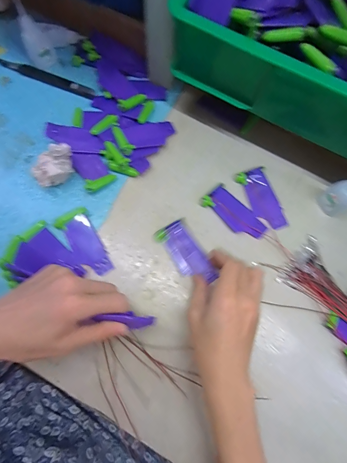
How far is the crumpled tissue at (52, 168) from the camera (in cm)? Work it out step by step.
Edge pixels: (52, 143), (52, 186)
Real span ≈ 5.3 cm
Apparent span = 186 - 143 = 43 px
Focal length ≈ 250 px
Distance = focal length * real span / apparent span = 250 * 5.3 / 43 = 30.8 cm
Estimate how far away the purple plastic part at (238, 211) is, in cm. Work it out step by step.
Edge pixels: (208, 193), (259, 238)
Real span ≈ 9.0 cm
Apparent span = sqrt((259 - 208)^2 + (238 - 193)^2) = 68 px
Distance = focal length * real span / apparent span = 250 * 9.0 / 68 = 33.1 cm
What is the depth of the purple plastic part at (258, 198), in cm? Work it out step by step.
Edge pixels: (247, 170), (276, 230)
Real span ≈ 8.9 cm
Apparent span = sqrt((276 - 247)^2 + (230 - 170)^2) = 67 px
Distance = focal length * real span / apparent span = 250 * 8.9 / 67 = 33.2 cm
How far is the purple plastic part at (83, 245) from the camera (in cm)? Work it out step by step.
Edge pixels: (68, 212), (100, 275)
Real span ≈ 8.9 cm
Apparent span = sqrt((100 - 68)^2 + (275 - 212)^2) = 71 px
Distance = focal length * real span / apparent span = 250 * 8.9 / 71 = 31.3 cm
